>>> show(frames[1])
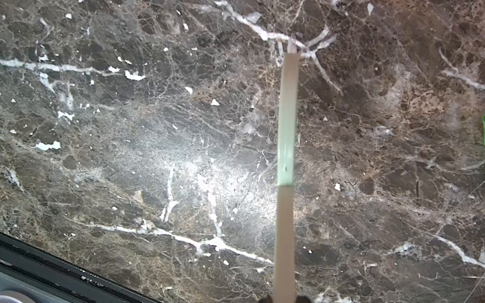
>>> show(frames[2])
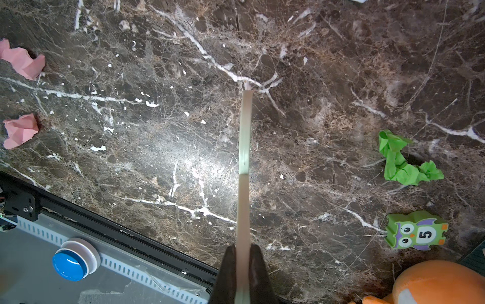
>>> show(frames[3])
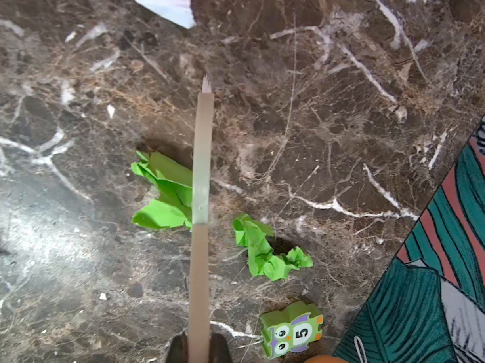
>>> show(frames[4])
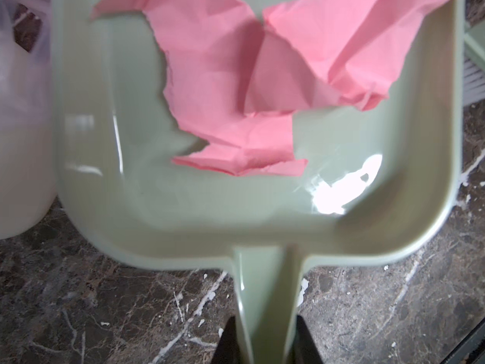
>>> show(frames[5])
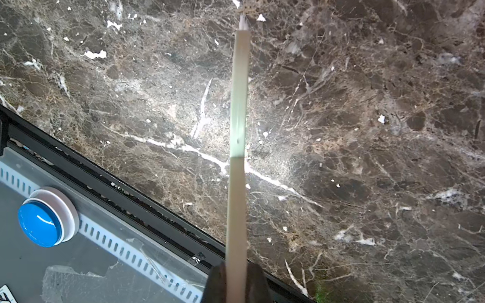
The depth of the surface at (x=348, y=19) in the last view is 0.229 meters.
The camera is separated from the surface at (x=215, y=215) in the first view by 0.311 meters.
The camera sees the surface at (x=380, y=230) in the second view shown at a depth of 0.280 meters.
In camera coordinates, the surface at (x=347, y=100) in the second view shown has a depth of 0.232 meters.
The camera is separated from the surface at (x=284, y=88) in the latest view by 0.263 meters.
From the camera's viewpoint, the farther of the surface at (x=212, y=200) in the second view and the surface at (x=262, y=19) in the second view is the surface at (x=212, y=200) in the second view.
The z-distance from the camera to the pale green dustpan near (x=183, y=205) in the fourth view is 0.094 meters.
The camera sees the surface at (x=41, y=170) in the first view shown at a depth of 0.351 meters.
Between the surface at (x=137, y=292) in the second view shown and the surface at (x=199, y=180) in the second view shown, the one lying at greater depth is the surface at (x=137, y=292) in the second view shown.
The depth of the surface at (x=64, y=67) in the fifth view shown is 0.311 meters.
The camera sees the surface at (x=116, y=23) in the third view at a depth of 0.177 meters.
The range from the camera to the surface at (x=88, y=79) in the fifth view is 0.310 meters.
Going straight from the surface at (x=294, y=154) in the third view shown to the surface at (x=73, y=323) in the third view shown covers 0.254 meters.
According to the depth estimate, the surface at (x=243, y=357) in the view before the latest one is 0.073 meters from the camera.
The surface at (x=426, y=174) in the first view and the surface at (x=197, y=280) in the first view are 0.286 meters apart.
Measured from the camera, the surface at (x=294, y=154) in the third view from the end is 0.264 meters away.
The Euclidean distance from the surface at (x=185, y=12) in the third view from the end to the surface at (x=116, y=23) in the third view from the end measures 0.047 meters.
